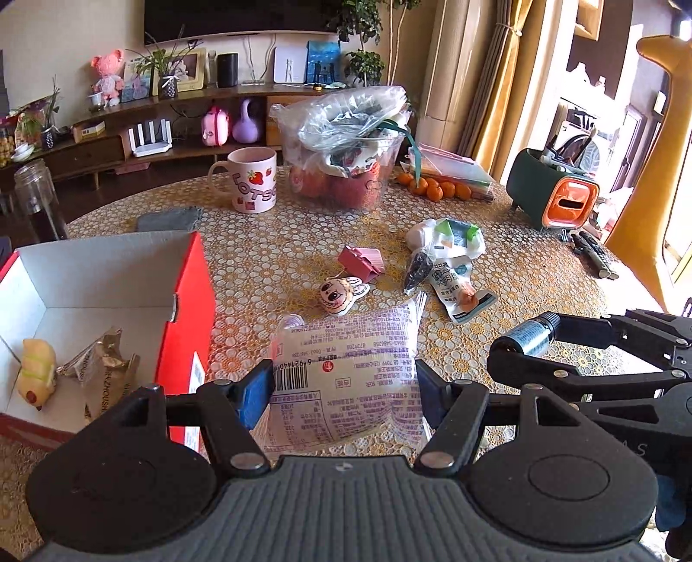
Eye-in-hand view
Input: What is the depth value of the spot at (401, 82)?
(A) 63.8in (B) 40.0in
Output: (A)
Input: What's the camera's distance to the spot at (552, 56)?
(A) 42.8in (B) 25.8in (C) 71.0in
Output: (A)
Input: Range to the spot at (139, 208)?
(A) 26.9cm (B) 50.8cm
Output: (B)
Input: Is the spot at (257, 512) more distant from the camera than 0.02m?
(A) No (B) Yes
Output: (B)
